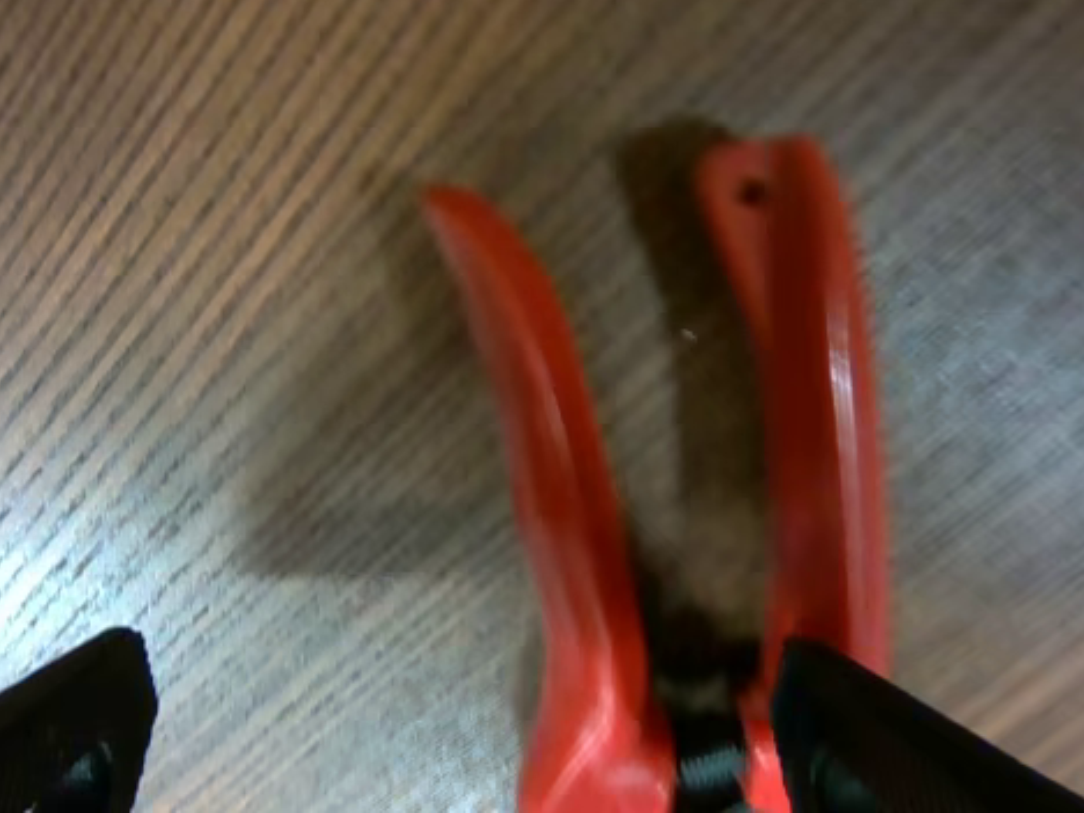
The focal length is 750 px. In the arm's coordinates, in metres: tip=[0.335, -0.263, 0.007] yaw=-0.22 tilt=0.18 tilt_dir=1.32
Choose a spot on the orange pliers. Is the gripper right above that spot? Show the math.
Orange pliers: pixel (598, 763)
Where the gripper would land: (459, 596)
Gap right in the picture ≈ 0.019 m
Gap up in the picture ≈ -0.014 m
Picture right, in the arm's axes = (cos(yaw), sin(yaw)) = (cos(-0.22), sin(-0.22)) = (0.976, -0.218)
Picture up, in the arm's axes = (-sin(yaw), cos(yaw)) = (0.218, 0.976)
Move = gap right * picture right + gap up * picture up = 0.019 * (0.976, -0.218) + (-0.014) * (0.218, 0.976) = (0.015, -0.018) m
Goal = tip + move = (0.335, -0.263) + (0.015, -0.018) = (0.350, -0.281) m
Length of the move = sqrt(0.015^2 + (-0.018)^2) = 0.023 m
Lined up (within 0.02 m)? 0.023 >= 0.02, so no
